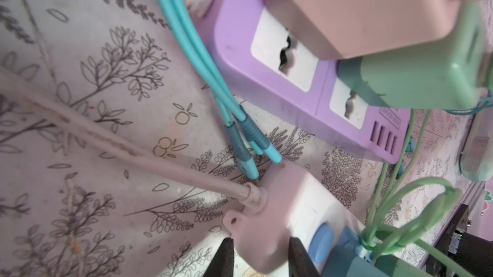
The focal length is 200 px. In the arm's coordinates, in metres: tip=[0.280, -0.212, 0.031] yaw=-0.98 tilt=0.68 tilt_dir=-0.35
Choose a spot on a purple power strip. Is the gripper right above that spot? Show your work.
Purple power strip: at (229, 23)
Spot straight below the gripper: (259, 250)
Error right in the picture: about -0.019 m
Error up in the picture: about 0.088 m
Picture right, in the arm's axes = (cos(yaw), sin(yaw)) = (cos(-0.98), sin(-0.98)) = (0.557, -0.830)
Picture up, in the arm's axes = (-sin(yaw), cos(yaw)) = (0.830, 0.557)
Move = error right * picture right + error up * picture up = -0.019 * (0.557, -0.830) + 0.088 * (0.830, 0.557) = (0.062, 0.065) m
Goal = tip + move = (0.280, -0.212) + (0.062, 0.065) = (0.342, -0.147) m
Length of the move = sqrt(0.062^2 + 0.065^2) = 0.090 m
Lined up (within 0.02 m)? 0.090 >= 0.02, so no
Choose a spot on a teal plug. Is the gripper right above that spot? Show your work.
Teal plug: at (425, 75)
Spot straight below the gripper: (259, 250)
Error right in the picture: about 0.040 m
Error up in the picture: about 0.072 m
Picture right, in the arm's axes = (cos(yaw), sin(yaw)) = (cos(-0.98), sin(-0.98)) = (0.557, -0.830)
Picture up, in the arm's axes = (-sin(yaw), cos(yaw)) = (0.830, 0.557)
Move = error right * picture right + error up * picture up = 0.040 * (0.557, -0.830) + 0.072 * (0.830, 0.557) = (0.082, 0.007) m
Goal = tip + move = (0.280, -0.212) + (0.082, 0.007) = (0.362, -0.205) m
Length of the move = sqrt(0.082^2 + 0.007^2) = 0.082 m
Lined up (within 0.02 m)? 0.082 >= 0.02, so no
